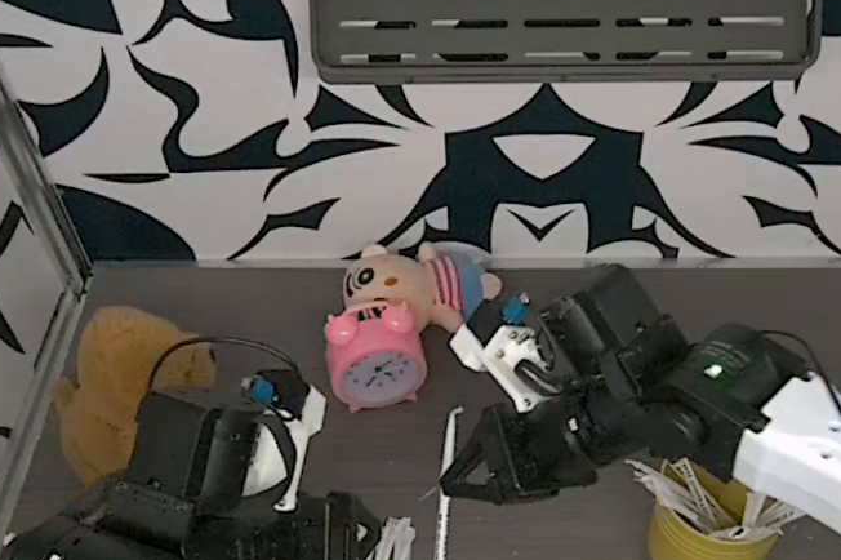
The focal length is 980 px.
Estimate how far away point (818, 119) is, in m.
1.129
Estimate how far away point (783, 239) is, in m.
1.255
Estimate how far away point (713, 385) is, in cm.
55.8
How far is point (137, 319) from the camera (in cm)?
89.4
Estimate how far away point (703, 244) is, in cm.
126.5
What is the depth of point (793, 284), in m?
1.247
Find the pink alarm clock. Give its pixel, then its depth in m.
(375, 351), 1.043 m
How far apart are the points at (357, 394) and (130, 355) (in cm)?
26.8
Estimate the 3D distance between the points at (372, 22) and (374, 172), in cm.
19.0
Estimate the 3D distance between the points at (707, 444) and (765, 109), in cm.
66.4
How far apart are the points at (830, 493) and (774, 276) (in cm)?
78.1
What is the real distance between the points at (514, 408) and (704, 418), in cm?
16.9
